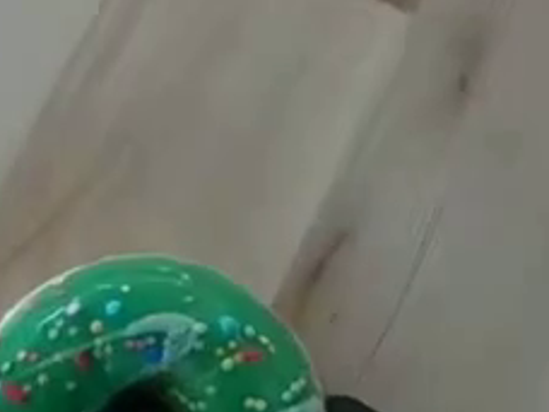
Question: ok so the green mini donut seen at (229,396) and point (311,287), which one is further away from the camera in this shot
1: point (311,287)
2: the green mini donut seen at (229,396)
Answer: 1

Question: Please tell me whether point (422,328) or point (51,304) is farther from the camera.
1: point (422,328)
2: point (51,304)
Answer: 1

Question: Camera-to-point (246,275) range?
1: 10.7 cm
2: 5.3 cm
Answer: 1

